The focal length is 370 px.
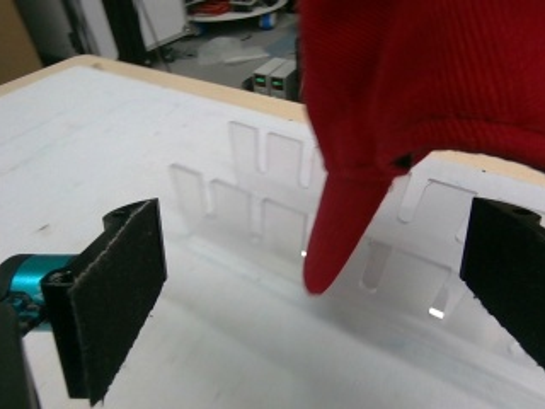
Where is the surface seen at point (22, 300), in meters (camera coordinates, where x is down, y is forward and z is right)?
(0.017, 0.066, -0.045)

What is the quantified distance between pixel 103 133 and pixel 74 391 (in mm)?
400

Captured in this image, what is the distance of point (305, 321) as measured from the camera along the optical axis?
22.9cm

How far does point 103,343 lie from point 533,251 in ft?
0.290

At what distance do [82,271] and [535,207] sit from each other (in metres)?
0.336

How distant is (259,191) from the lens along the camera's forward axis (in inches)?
12.17

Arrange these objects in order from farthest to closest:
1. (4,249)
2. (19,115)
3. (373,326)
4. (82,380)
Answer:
(19,115) > (4,249) > (373,326) > (82,380)

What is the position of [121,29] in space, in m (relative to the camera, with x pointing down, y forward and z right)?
(-0.629, 1.326, -0.542)

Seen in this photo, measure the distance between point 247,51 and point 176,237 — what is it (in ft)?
8.689

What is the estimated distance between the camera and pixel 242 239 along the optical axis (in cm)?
25.3

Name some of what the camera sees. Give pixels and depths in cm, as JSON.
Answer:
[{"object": "slotted stand", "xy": [271, 205], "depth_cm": 21.5}]

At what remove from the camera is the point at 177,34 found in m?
2.641

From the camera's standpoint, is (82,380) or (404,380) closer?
(82,380)

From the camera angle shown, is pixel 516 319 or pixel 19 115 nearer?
pixel 516 319

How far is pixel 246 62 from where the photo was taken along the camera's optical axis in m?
2.536

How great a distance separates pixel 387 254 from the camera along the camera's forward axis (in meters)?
0.188

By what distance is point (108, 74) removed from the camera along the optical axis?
1.799 feet

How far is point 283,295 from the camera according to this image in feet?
0.799
